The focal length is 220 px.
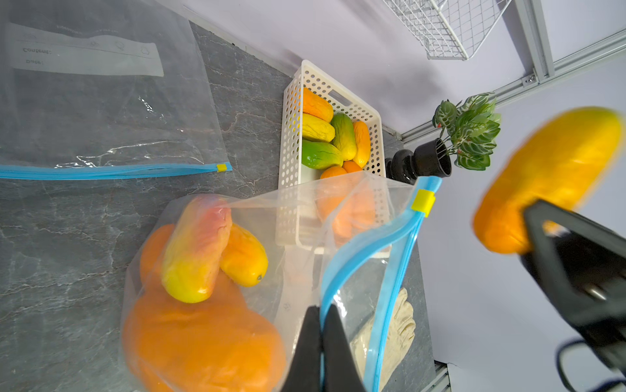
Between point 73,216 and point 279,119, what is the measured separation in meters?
0.333

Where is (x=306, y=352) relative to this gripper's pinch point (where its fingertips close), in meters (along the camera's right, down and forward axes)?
(-0.003, -0.003, -0.025)

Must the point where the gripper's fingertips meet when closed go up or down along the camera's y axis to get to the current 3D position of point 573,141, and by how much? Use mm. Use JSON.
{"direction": "up", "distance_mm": 83}

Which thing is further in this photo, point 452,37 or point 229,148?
point 229,148

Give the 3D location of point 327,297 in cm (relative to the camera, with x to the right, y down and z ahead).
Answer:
(0.4, 3.7, 8.3)

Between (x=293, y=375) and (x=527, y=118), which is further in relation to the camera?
(x=527, y=118)

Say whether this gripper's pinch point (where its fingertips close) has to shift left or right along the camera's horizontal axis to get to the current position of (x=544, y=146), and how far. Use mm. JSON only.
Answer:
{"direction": "right", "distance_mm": 163}

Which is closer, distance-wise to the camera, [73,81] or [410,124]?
[73,81]

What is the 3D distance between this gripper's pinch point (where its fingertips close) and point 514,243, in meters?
0.168

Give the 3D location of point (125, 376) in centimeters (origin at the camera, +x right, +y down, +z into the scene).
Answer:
(-21.0, 18.9, 24.1)

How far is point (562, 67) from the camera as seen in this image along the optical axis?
21.55 inches

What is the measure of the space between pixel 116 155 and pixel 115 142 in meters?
0.016

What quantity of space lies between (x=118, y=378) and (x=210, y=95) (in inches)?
14.25

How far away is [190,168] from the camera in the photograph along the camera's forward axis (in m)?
0.325

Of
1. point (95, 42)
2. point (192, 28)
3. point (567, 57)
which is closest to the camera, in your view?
point (95, 42)

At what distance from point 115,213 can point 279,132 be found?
28.7cm

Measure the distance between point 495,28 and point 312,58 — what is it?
39.5cm

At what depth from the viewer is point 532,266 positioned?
160mm

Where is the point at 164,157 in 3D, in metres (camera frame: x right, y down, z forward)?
(-0.211, -0.047, 0.306)

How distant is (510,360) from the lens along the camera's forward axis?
1.894 feet

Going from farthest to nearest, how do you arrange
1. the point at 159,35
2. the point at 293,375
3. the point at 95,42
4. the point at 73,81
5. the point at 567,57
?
the point at 567,57
the point at 159,35
the point at 95,42
the point at 73,81
the point at 293,375

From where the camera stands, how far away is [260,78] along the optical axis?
44.8 cm

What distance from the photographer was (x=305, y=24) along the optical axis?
0.435m

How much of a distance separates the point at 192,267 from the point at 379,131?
0.487 metres

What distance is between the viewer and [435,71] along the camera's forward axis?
57.1 centimetres

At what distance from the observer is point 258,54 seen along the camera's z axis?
0.460 metres

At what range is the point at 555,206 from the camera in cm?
15.1
